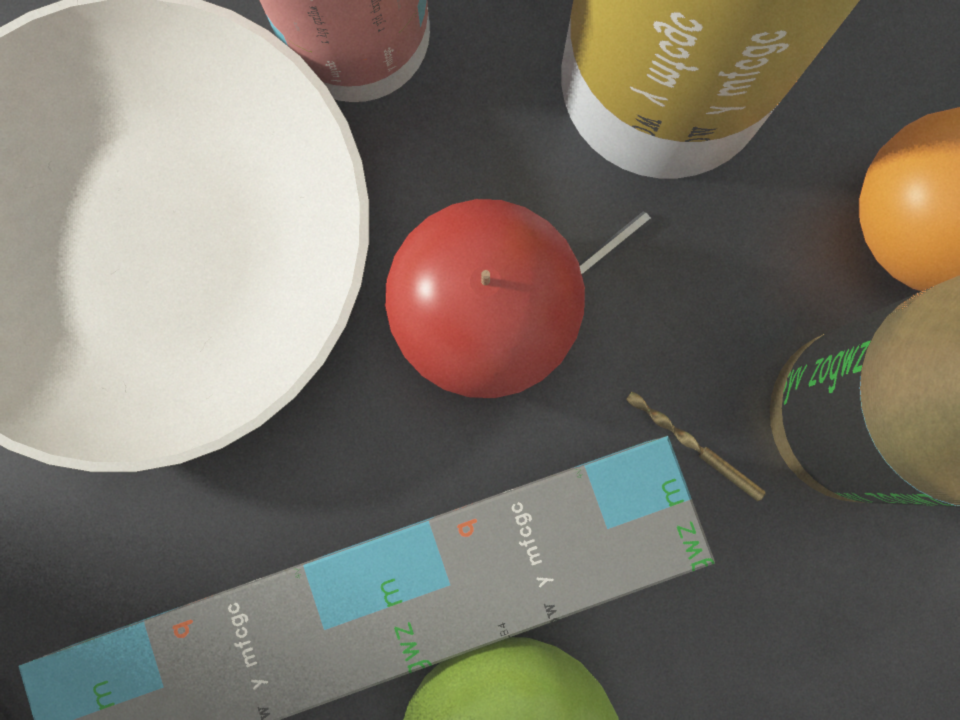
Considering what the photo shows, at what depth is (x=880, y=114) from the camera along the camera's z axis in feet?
1.226

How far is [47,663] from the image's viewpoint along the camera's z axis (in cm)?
30.8

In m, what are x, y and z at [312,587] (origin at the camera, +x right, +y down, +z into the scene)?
(-0.050, 0.068, 0.311)

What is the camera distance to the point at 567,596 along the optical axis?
1.018 feet

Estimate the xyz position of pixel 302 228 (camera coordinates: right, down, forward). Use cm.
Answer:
(-6.1, -4.5, 35.9)

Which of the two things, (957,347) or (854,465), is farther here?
(854,465)

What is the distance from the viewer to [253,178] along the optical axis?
367 millimetres

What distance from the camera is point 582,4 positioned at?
30.3 cm

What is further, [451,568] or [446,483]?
[446,483]

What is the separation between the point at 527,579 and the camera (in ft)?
1.020

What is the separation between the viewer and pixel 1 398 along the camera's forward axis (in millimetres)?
339

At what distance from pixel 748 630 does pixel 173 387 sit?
0.212 m

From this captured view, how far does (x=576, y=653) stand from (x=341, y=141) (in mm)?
187

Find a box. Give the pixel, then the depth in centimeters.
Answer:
(390, 601), 31.0 centimeters

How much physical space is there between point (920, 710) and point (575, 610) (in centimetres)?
13.3

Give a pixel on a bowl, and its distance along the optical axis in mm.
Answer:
(165, 230), 365 mm

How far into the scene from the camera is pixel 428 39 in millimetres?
376

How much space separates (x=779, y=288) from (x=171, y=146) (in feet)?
0.723

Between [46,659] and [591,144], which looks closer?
[46,659]
